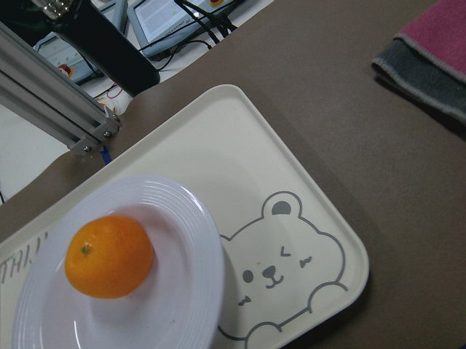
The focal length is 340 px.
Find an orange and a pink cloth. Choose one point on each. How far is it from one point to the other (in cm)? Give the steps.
Orange: at (109, 258), depth ≈ 27.4 cm
Pink cloth: at (435, 34), depth ≈ 28.5 cm
Difference in the image plane ≈ 33.2 cm
Depth difference = 28.5 − 27.4 = 1.1 cm
Straight-line distance = √(difference in the image plane² + depth difference²) = √(33.2² + 1.1²) = 33.2 cm
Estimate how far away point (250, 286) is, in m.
0.269
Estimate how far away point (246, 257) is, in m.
0.283
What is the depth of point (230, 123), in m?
0.359
